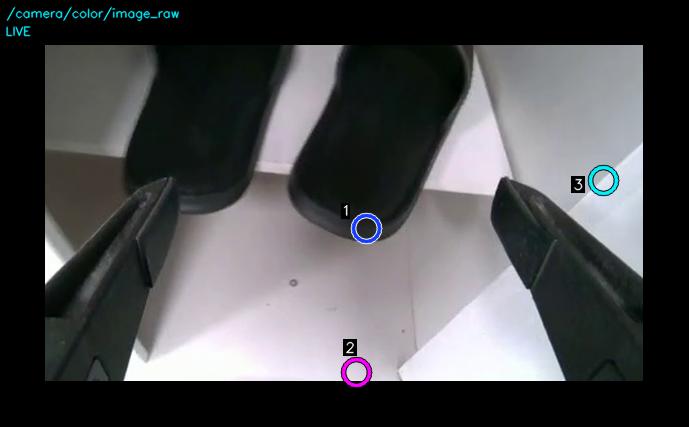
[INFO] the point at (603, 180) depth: 21 cm
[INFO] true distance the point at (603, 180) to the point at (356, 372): 37 cm
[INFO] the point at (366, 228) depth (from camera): 22 cm
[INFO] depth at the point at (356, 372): 49 cm
